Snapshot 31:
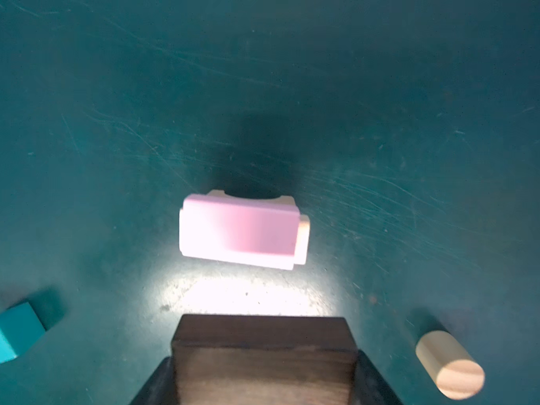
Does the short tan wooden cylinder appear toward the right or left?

right

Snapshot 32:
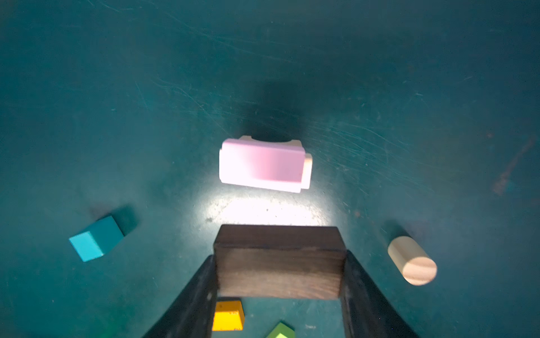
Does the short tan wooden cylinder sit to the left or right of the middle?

right

